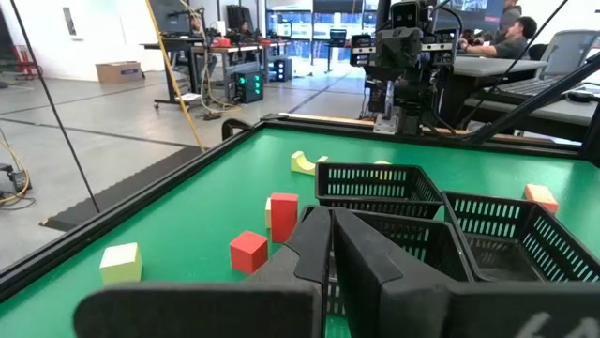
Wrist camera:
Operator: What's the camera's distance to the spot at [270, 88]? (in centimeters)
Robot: 565.4 cm
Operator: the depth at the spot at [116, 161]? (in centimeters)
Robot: 265.1 cm
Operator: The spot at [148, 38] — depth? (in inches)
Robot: 229.4 in
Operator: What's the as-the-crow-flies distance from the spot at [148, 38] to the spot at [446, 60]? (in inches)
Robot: 262.5 in
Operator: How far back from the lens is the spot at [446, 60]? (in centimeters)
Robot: 50.7 cm
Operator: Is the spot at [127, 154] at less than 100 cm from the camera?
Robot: No
